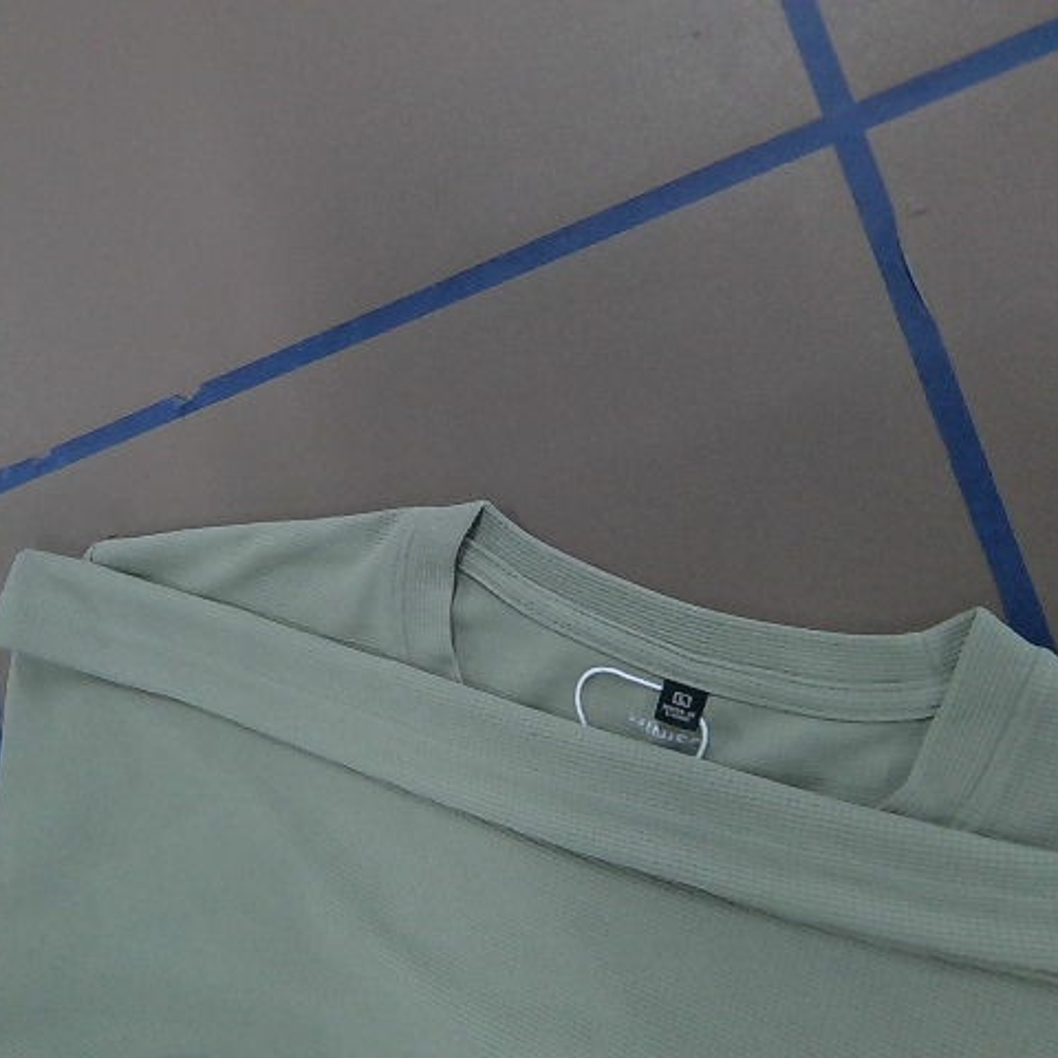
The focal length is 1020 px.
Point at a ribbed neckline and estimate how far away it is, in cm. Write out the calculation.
Pixel: (964, 671)
Opposite edges: (404, 593), (1022, 728)
Apparent size = √((1022 − 404)² + (728 − 593)²) = 633 px
True size ≈ 20.3 cm
Depth = focal length × true size / apparent size = 1020 × 20.3 / 633 = 32.7 cm
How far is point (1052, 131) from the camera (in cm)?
31.4
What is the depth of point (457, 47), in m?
0.387
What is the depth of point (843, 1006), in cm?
31.3
